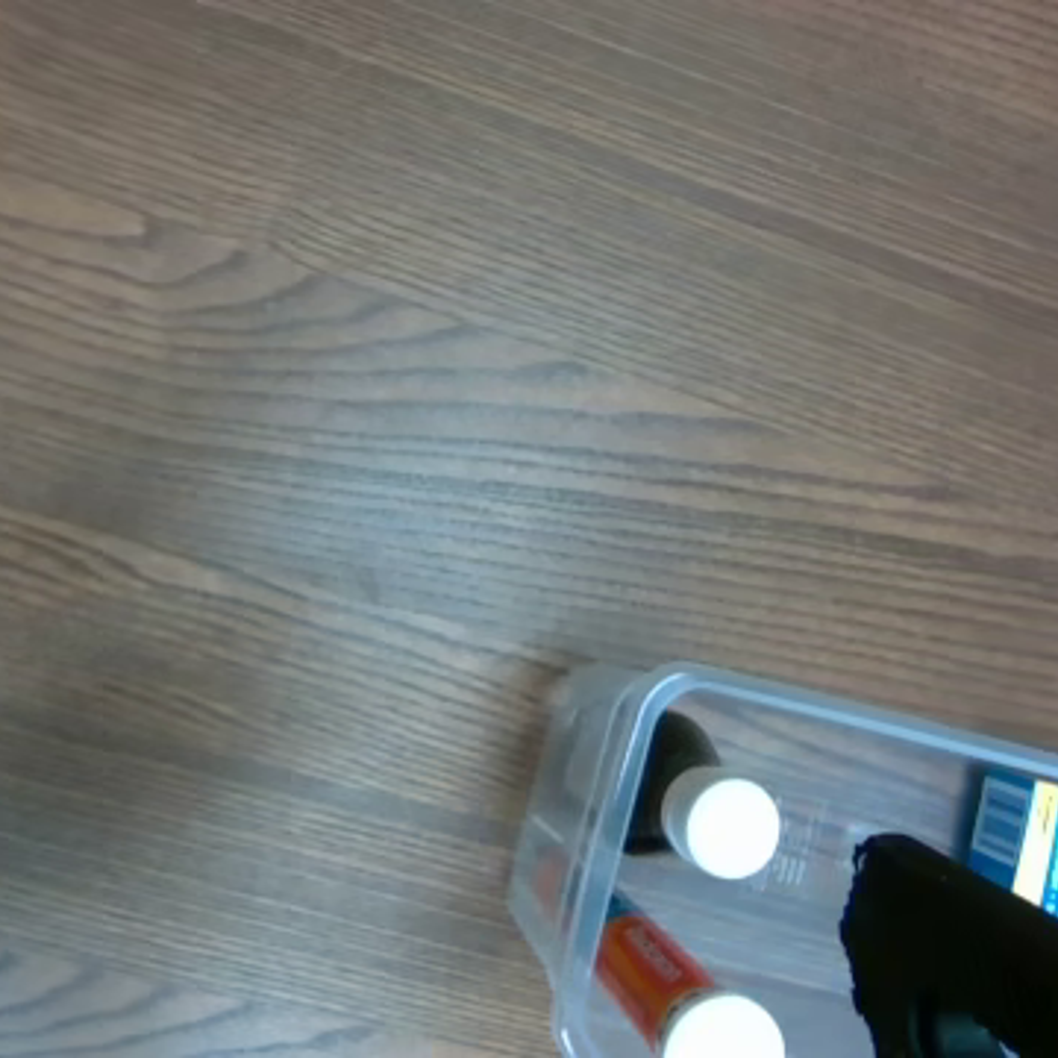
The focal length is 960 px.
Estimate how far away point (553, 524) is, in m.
0.395
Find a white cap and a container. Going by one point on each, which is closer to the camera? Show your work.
White cap: at (721, 818), depth ≈ 28.1 cm
Container: at (865, 768), depth ≈ 41.7 cm
Depths: 28.1 < 41.7
Closer to the camera: white cap
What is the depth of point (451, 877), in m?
0.385
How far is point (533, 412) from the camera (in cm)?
39.4
